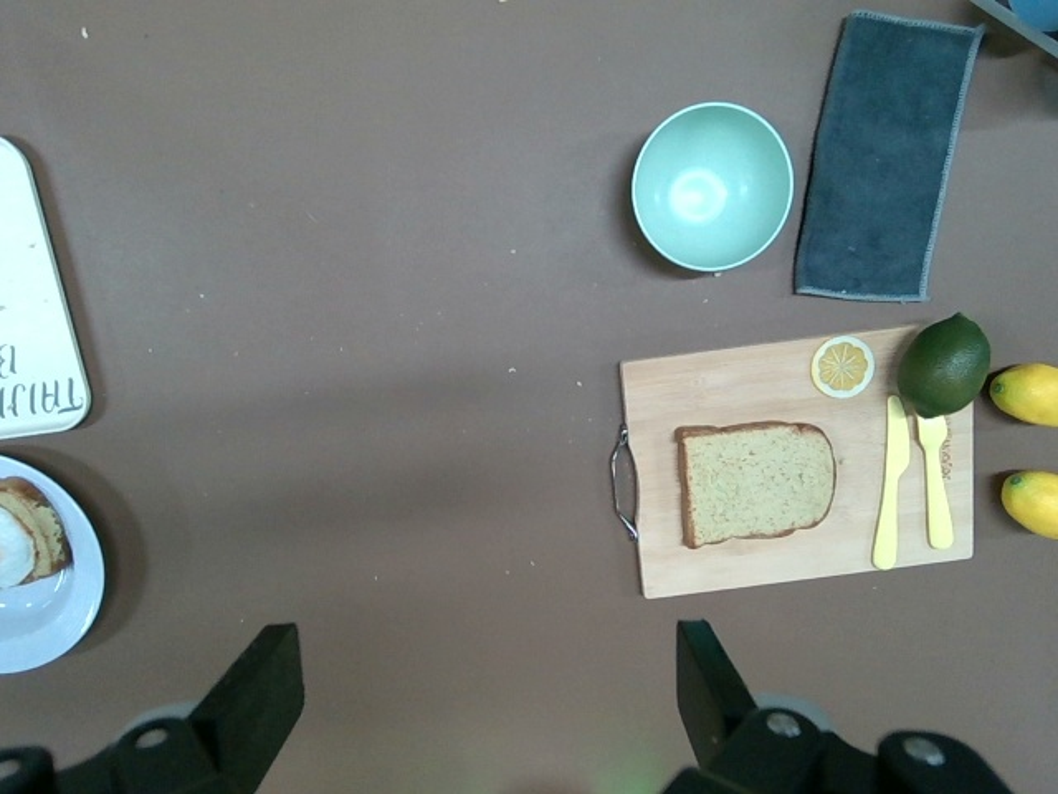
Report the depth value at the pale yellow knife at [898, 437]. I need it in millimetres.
605 mm or so.
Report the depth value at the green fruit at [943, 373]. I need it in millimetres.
535 mm or so.
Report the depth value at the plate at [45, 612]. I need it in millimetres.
612 mm or so.
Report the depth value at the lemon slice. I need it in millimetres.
591 mm or so.
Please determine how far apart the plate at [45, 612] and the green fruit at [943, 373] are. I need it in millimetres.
Somewhere around 851 mm.
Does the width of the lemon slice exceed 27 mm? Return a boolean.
True
